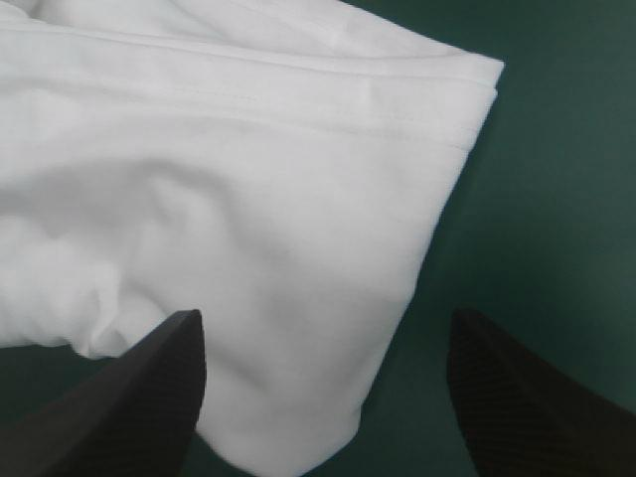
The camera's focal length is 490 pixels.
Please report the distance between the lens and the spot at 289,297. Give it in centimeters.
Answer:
19.7
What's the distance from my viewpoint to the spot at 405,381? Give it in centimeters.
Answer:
19.6
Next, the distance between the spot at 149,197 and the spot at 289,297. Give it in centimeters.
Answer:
8.1
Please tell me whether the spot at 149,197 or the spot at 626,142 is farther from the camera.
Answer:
spot at 149,197
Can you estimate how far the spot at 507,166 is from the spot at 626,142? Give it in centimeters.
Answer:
3.9
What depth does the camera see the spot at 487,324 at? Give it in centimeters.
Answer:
10.8
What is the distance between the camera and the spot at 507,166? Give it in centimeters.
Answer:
18.6
